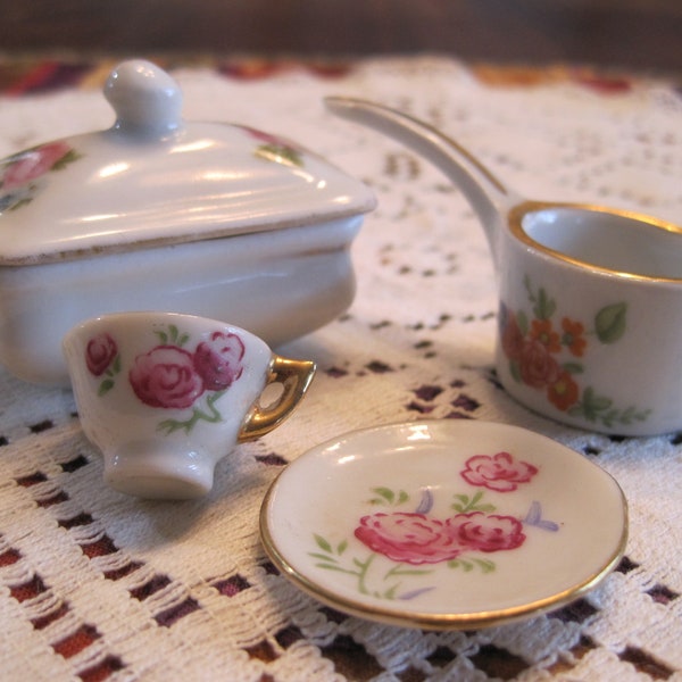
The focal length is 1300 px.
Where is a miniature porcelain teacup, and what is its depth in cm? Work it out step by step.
Location: (175, 396)
Edge pixels: (75, 398), (305, 391)
Size in the image = sqrt((305 - 75)**2 + (398 - 391)**2) = 230 px
Real size ~ 3.0 cm
Distance from the camera = focal length * real size / size in the image = 1300 * 3.0 / 230 = 17.0 cm
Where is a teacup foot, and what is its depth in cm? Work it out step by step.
Location: (159, 472)
Edge pixels: (105, 467), (213, 477)
Size in the image = sqrt((213 - 105)**2 + (477 - 467)**2) = 108 px
Real size ~ 1.4 cm
Distance from the camera = focal length * real size / size in the image = 1300 * 1.4 / 108 = 16.9 cm
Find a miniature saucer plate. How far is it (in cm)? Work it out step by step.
Location: (445, 523)
Edge pixels: (260, 523), (625, 526)
Size in the image = sqrt((625 - 260)**2 + (526 - 523)**2) = 365 px
Real size ~ 4.6 cm
Distance from the camera = focal length * real size / size in the image = 1300 * 4.6 / 365 = 16.4 cm
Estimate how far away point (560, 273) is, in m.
0.187
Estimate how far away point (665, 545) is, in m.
0.168
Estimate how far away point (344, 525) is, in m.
0.164
